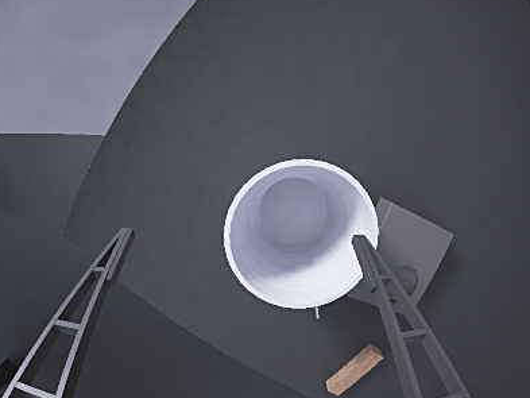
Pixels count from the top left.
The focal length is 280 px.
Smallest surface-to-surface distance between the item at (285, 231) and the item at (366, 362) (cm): 12.7
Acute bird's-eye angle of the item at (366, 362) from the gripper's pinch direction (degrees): 56
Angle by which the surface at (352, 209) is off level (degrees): 80
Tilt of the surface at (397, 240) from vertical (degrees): 90
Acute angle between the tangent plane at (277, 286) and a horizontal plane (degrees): 80
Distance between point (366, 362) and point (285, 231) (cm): 15.9
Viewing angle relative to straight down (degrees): 10
